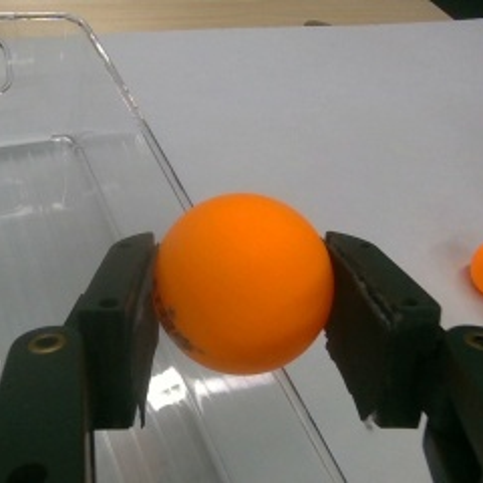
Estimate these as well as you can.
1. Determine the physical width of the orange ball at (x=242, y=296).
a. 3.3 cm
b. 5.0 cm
a
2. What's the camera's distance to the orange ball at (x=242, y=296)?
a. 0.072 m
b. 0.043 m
a
